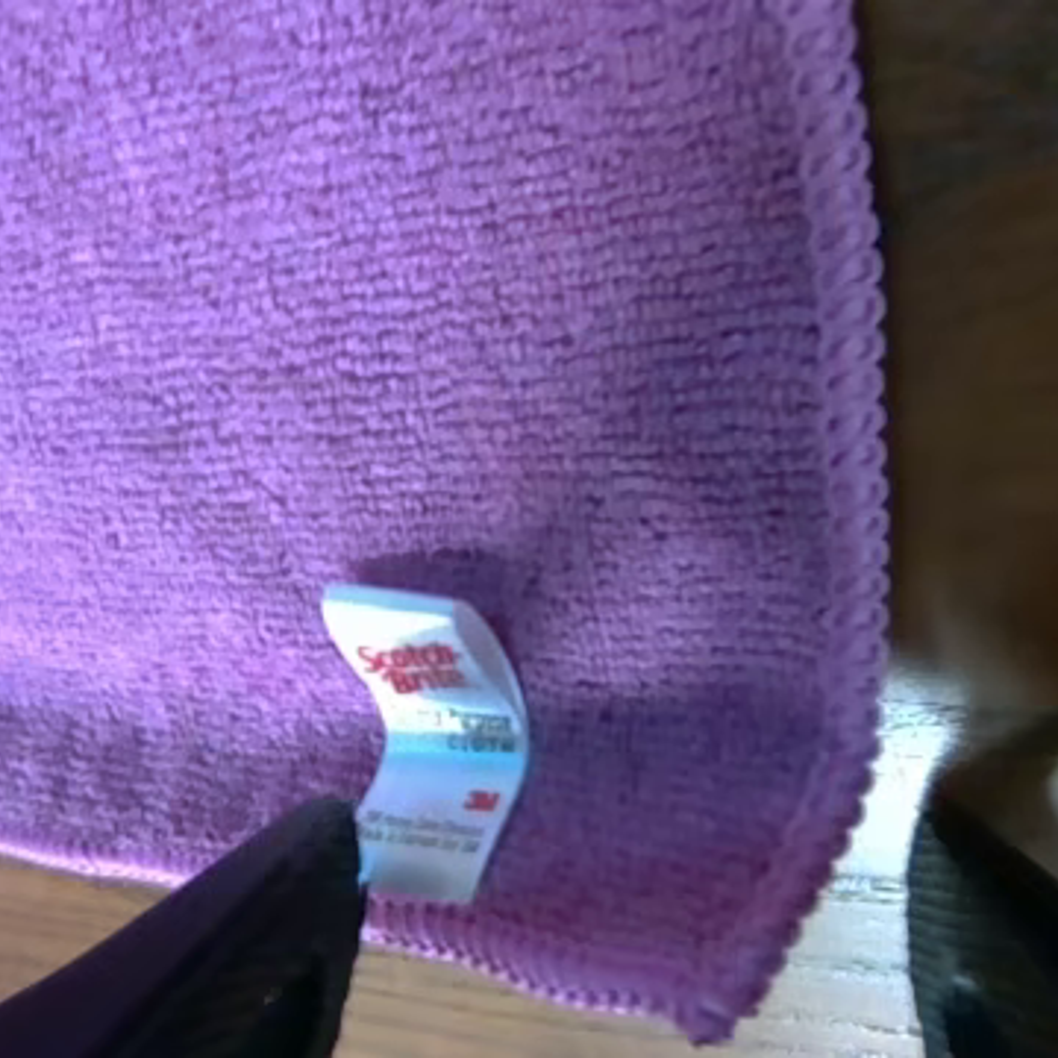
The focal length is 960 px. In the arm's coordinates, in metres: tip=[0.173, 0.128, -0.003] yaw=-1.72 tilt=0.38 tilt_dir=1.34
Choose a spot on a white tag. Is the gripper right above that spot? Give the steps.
White tag: at (415, 642)
Spot straight below the gripper: (637, 860)
Error right in the image ≈ -0.027 m
Error up in the image ≈ 0.017 m
Image right, in the arm's axes = (cos(yaw), sin(yaw)) = (cos(-1.72), sin(-1.72)) = (-0.149, -0.989)
Image up, in the arm's axes = (-sin(yaw), cos(yaw)) = (0.989, -0.149)
Move = error right * image right + error up * image up = -0.027 * (-0.149, -0.989) + 0.017 * (0.989, -0.149) = (0.021, 0.024) m
New position = tip + move = (0.173, 0.128) + (0.021, 0.024) = (0.194, 0.152) m
Length of the move = sqrt(0.021^2 + 0.024^2) = 0.032 m
Lined up (within 0.02 m)? 0.032 >= 0.02, so no
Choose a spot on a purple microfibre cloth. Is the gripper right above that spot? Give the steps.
Purple microfibre cloth: at (239, 304)
Spot straight below the gripper: (637, 860)
Error right in the image ≈ -0.048 m
Error up in the image ≈ 0.051 m
Image right, in the arm's axes = (cos(yaw), sin(yaw)) = (cos(-1.72), sin(-1.72)) = (-0.149, -0.989)
Image up, in the arm's axes = (-sin(yaw), cos(yaw)) = (0.989, -0.149)
Move = error right * image right + error up * image up = -0.048 * (-0.149, -0.989) + 0.051 * (0.989, -0.149) = (0.058, 0.040) m
New position = tip + move = (0.173, 0.128) + (0.058, 0.040) = (0.231, 0.168) m
Length of the move = sqrt(0.058^2 + 0.040^2) = 0.070 m
Lined up (within 0.02 m)? 0.070 >= 0.02, so no
